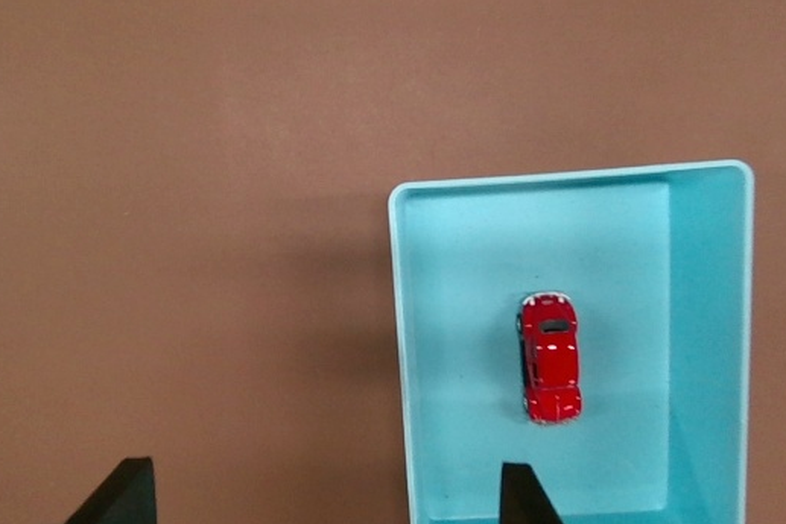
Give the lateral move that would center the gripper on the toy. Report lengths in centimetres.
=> Right by 15.8 centimetres
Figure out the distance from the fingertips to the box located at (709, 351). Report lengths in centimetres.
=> 38.3 centimetres
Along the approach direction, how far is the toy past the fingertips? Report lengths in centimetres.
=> 29.9 centimetres
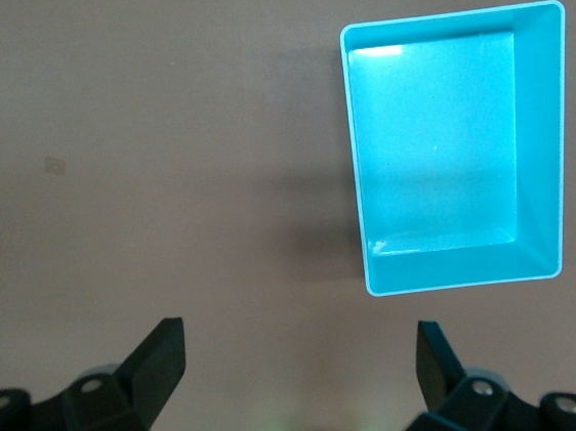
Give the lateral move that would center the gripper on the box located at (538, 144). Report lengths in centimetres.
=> Right by 27.3 centimetres
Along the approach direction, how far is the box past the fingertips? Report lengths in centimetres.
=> 33.5 centimetres
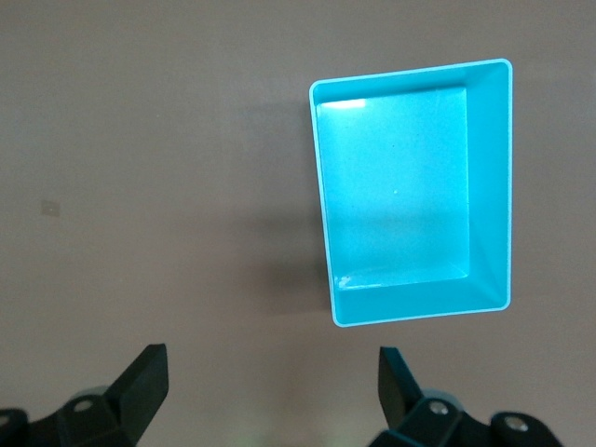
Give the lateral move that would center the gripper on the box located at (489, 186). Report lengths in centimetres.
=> Right by 27.3 centimetres
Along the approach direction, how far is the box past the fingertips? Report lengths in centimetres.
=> 33.5 centimetres
